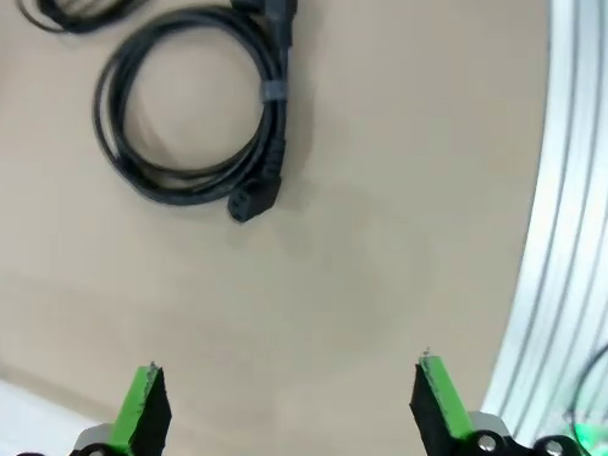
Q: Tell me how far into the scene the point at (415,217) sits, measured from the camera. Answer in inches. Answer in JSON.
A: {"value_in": 11.6}
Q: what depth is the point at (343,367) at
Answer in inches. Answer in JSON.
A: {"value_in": 12.9}
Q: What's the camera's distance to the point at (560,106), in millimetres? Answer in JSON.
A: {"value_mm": 380}
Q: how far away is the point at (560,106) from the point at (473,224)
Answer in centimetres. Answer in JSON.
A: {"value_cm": 20.9}
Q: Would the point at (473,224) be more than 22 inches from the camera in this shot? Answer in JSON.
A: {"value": false}
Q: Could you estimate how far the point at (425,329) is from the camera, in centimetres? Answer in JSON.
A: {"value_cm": 30.8}
